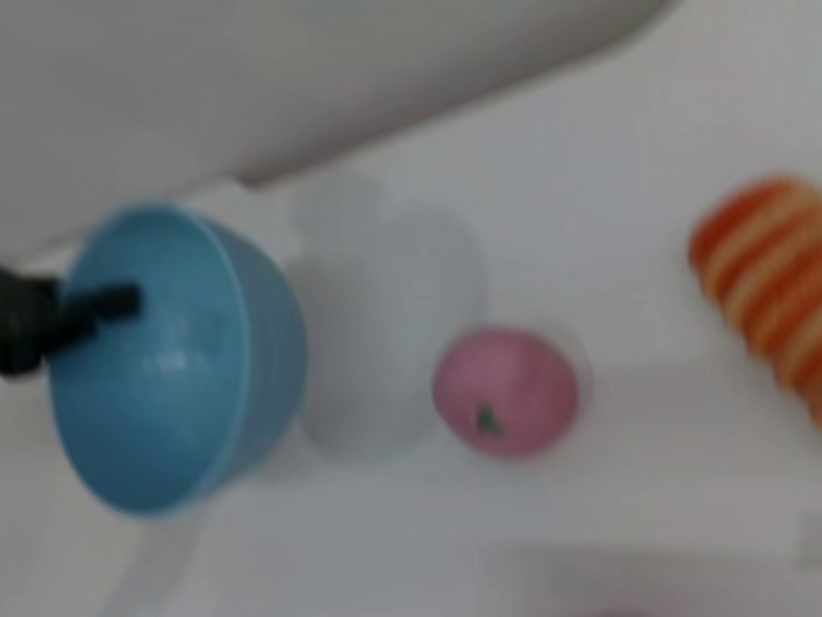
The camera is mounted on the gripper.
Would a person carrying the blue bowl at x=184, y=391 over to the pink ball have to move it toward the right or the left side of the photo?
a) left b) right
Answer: b
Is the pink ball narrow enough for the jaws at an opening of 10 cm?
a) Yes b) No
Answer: a
